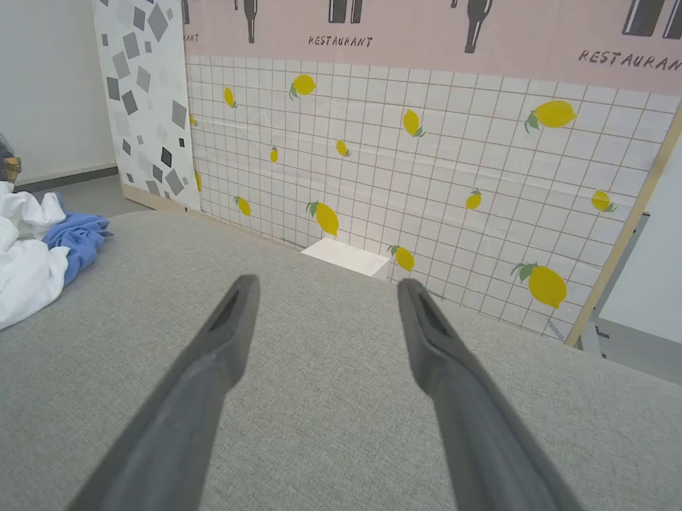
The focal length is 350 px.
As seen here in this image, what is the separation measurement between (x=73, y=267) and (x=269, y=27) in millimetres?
834

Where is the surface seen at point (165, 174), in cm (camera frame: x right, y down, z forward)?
(-70.5, -32.5, 134.7)

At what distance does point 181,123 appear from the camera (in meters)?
1.194

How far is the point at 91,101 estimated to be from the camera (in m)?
1.617

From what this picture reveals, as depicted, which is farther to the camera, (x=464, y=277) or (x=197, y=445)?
(x=464, y=277)

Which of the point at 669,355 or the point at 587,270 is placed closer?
the point at 587,270

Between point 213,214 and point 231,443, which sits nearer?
point 231,443

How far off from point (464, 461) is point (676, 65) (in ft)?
2.747

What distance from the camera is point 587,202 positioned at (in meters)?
0.726

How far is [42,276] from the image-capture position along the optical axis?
334mm

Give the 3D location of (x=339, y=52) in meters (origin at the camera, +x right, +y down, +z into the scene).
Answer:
(-0.004, -0.501, 0.850)

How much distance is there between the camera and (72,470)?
0.204 m

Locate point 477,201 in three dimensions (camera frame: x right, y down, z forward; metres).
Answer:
(0.313, -0.124, 0.830)

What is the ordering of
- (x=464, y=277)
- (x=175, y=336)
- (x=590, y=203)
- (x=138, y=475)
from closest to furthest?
(x=138, y=475) < (x=175, y=336) < (x=590, y=203) < (x=464, y=277)

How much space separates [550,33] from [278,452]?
0.816 metres

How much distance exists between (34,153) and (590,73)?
6.805 feet

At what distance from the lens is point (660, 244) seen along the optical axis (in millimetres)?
844

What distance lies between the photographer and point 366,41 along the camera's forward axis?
81.1 cm

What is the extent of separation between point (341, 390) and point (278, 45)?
3.090ft

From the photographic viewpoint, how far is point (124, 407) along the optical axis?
245 millimetres

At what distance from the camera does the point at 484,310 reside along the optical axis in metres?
0.913

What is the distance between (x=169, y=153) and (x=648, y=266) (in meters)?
1.516

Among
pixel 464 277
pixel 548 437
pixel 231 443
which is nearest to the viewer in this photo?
pixel 231 443
